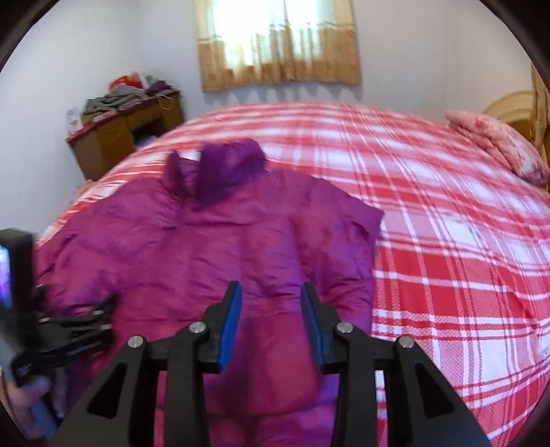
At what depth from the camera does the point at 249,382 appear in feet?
0.342

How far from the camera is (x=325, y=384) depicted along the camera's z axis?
0.096 metres

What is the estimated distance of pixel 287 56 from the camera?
4.351 feet

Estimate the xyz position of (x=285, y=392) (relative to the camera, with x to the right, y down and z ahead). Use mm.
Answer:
(10, 91, 96)

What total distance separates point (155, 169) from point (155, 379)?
482 millimetres

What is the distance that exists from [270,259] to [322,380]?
0.097m

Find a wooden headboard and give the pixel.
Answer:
(512, 106)

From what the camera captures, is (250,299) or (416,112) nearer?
(250,299)

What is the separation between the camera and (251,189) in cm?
24.2

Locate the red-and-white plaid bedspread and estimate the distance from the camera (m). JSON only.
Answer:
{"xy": [447, 240], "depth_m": 0.188}

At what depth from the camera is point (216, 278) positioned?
160 millimetres

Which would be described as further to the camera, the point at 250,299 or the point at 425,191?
the point at 425,191

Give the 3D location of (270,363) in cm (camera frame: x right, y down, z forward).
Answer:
(0.2, 8.0, 11.1)

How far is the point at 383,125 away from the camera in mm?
569

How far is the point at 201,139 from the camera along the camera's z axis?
56.6 centimetres

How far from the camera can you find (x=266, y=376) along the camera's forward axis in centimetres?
10.5

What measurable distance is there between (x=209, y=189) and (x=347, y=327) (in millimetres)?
227

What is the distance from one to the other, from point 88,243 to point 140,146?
1834 mm

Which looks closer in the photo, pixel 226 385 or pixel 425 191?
pixel 226 385
